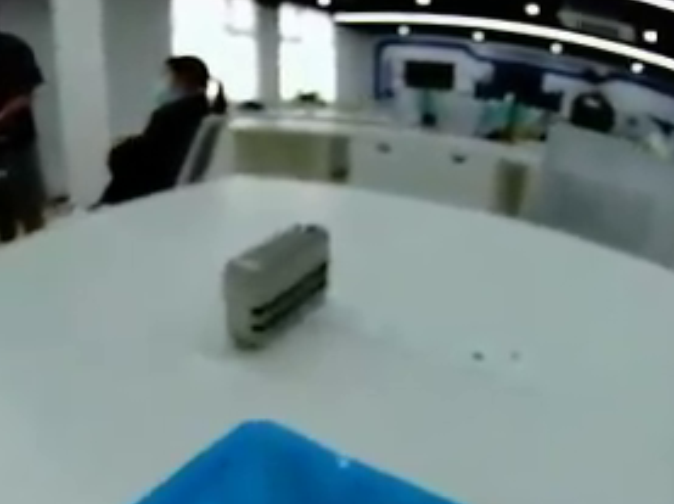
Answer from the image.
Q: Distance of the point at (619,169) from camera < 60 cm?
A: no
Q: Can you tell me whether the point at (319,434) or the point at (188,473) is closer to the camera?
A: point at (188,473)
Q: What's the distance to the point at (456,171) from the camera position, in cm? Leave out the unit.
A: 243.0
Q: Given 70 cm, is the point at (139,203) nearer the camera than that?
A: no
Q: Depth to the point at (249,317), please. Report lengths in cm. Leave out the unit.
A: 35.7
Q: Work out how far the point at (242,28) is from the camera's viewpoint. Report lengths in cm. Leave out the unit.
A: 534.8
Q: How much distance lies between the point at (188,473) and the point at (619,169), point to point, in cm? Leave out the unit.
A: 139.1
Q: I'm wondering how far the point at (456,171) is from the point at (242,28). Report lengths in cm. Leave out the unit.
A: 392.9
